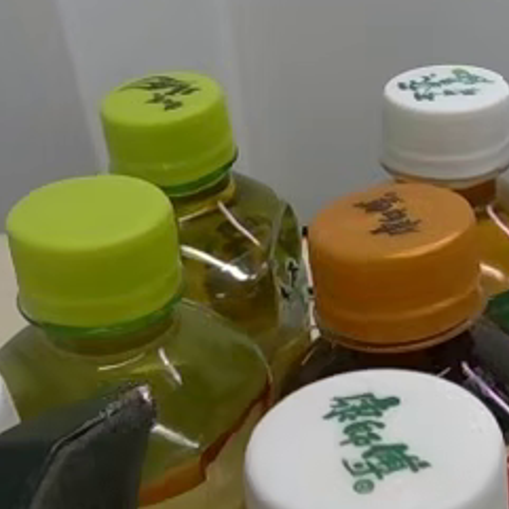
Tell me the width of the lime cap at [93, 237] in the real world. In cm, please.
3.0 centimetres

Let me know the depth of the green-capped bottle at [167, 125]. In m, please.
0.197 metres

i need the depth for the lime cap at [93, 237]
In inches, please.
5.8 inches

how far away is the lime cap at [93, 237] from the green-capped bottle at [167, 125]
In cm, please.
6.0 centimetres

